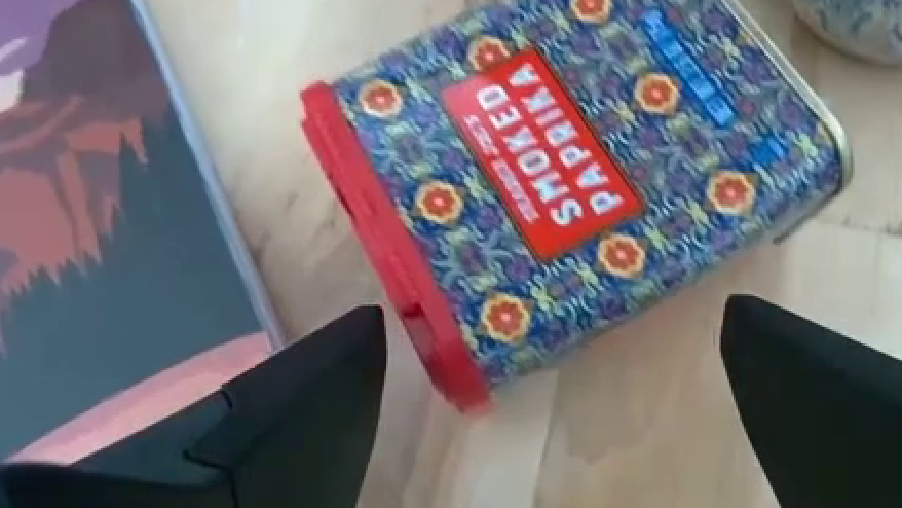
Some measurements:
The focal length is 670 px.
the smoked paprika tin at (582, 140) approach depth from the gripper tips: 1.9 cm
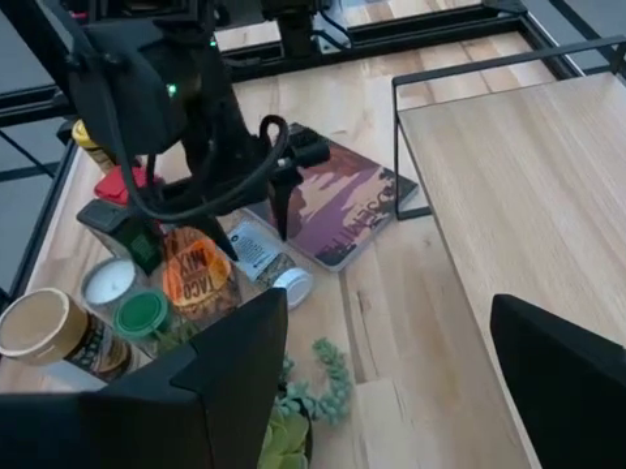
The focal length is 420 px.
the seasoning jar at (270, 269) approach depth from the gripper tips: 30.3 cm
